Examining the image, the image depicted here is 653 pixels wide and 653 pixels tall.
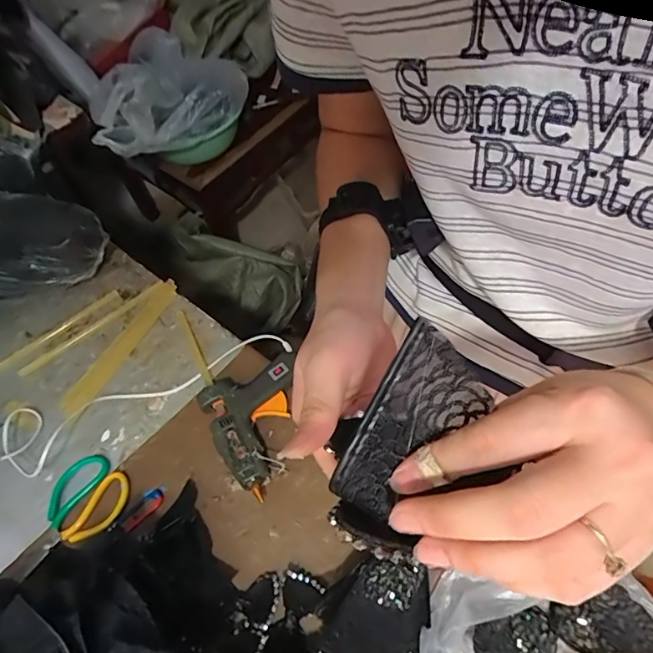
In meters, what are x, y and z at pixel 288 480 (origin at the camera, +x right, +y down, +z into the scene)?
(-0.050, 0.205, 0.627)

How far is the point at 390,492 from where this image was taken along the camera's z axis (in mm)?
211

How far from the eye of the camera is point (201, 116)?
3.764 ft

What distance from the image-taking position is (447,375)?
212mm

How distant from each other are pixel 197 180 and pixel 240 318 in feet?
1.309

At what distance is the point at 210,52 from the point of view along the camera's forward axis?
128.5cm

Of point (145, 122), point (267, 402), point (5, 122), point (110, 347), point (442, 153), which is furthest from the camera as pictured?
point (145, 122)

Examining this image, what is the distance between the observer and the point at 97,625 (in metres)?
0.453

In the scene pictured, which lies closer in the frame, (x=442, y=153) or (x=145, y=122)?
(x=442, y=153)

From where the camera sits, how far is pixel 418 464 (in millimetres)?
201

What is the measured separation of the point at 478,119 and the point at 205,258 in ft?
3.961

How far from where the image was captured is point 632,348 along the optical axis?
1.100 ft

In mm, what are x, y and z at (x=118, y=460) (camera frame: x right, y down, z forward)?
(-297, 192, 676)

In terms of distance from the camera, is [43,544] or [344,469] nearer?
[344,469]

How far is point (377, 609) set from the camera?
50.1cm

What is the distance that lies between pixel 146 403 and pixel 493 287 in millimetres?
564

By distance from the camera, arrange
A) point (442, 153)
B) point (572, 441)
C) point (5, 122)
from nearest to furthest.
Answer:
point (572, 441), point (442, 153), point (5, 122)

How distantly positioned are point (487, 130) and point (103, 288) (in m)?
0.774

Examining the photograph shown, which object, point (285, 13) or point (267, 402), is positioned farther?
point (267, 402)

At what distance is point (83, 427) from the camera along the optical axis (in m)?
0.710

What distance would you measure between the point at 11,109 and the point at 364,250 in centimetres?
99.9

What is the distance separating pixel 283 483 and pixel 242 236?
4.284ft

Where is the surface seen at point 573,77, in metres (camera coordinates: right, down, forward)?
(0.113, -0.114, 0.217)
